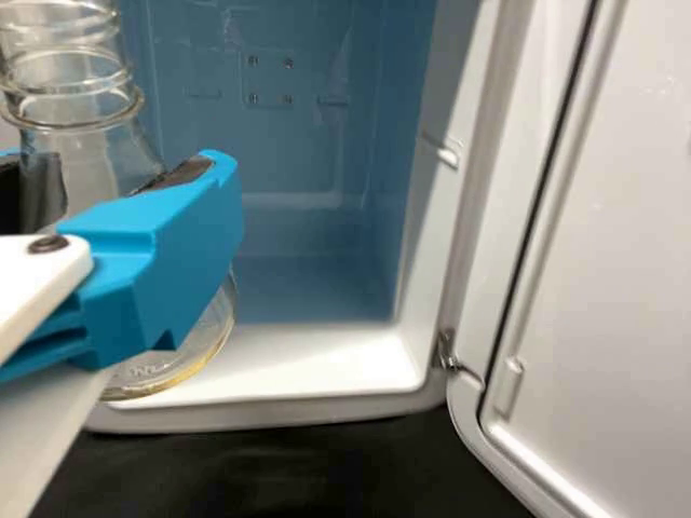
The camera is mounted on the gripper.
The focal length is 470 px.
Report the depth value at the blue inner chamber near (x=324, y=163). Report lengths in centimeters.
Approximately 46.4 cm.

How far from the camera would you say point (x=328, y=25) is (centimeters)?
Approximately 41.1 cm.

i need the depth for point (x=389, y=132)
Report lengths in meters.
Approximately 0.408 m.

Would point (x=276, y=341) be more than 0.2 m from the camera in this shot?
Yes.

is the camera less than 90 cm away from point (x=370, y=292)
Yes.

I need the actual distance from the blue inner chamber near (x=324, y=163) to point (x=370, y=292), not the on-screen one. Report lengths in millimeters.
Approximately 137 mm.

